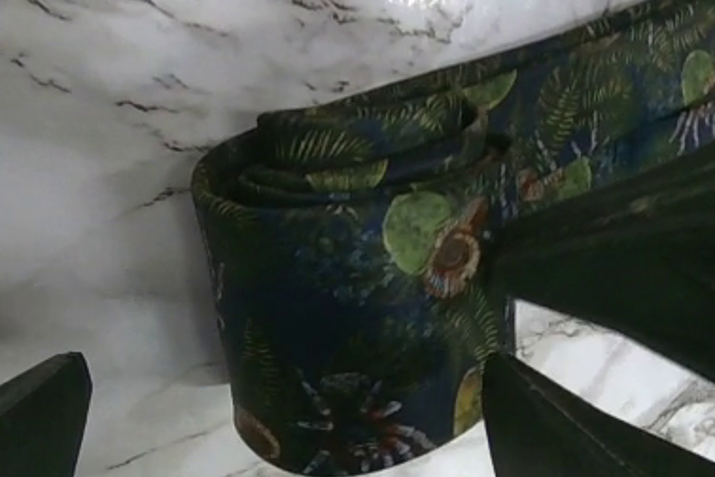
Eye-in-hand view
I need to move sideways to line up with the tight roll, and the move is 14 mm right.
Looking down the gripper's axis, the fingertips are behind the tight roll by 14 mm.
